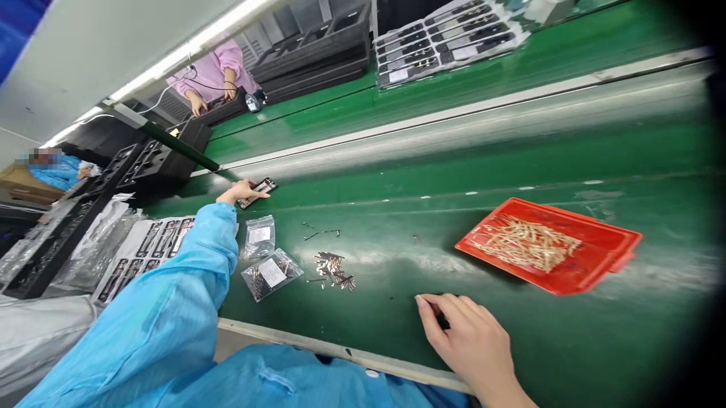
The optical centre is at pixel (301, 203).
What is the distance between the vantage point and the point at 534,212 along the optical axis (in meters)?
0.30

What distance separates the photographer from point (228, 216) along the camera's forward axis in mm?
436

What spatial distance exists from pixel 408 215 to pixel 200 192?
1.06 meters

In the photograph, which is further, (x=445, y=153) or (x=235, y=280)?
(x=235, y=280)

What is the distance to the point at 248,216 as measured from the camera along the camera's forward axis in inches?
22.60

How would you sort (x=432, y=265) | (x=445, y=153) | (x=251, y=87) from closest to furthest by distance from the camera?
(x=432, y=265) → (x=445, y=153) → (x=251, y=87)

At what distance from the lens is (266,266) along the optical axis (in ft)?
1.45

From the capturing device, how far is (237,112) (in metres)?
0.99

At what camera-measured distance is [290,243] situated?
1.526 ft

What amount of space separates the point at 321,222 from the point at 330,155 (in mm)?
298

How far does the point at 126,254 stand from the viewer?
0.66 meters

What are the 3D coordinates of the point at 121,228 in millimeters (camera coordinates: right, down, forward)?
(-789, 148, 775)

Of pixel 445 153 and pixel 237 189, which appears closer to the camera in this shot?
pixel 445 153

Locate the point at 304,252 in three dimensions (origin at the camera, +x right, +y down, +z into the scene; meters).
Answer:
(0.008, 0.161, 0.436)

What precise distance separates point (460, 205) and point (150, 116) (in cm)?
375.2

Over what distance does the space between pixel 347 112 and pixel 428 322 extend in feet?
2.58

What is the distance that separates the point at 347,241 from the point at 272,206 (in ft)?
0.91

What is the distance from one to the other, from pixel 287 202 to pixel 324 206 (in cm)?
12.3

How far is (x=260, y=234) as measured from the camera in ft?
1.67

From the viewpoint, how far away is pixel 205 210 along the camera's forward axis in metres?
0.41

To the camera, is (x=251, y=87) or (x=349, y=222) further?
(x=251, y=87)

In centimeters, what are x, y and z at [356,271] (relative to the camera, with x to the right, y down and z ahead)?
(11.7, 19.0, 37.2)

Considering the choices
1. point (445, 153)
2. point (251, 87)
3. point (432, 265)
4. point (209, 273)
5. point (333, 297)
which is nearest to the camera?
point (209, 273)
